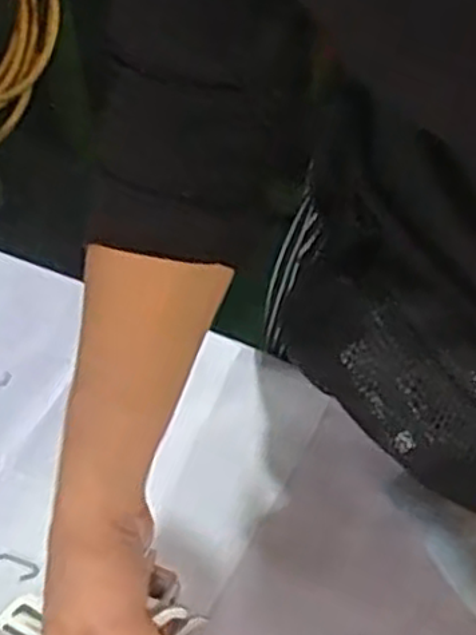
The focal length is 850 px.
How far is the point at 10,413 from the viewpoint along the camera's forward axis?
0.645 metres

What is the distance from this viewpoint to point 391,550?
21.73 inches

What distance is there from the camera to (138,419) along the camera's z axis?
1.312 ft

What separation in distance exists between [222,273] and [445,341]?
0.367ft

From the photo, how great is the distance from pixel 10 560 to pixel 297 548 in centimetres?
19.3

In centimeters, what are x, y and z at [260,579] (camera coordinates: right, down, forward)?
(1.5, 17.4, 54.5)

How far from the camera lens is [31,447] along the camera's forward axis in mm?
622

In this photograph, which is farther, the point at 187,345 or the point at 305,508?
the point at 305,508

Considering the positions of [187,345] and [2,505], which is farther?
[2,505]

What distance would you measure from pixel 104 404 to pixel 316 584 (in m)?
0.231

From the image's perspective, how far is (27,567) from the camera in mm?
556

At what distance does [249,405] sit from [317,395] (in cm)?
5.3

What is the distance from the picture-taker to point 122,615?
38.0 centimetres

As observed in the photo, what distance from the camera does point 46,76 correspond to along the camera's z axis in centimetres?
171.8

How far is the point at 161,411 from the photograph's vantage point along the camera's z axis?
0.413 m

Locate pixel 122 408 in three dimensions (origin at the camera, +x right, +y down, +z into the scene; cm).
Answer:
(-5.4, 4.3, 39.5)

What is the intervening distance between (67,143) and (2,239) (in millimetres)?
238

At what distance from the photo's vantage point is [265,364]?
26.37 inches

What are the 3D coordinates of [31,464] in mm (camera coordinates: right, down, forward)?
(-149, 108, 612)

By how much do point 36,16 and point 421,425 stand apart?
1457 mm
